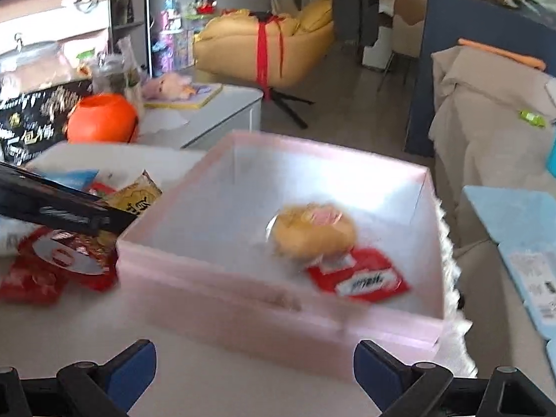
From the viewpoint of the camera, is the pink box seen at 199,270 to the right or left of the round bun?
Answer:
left
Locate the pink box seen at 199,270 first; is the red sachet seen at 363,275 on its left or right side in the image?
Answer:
right
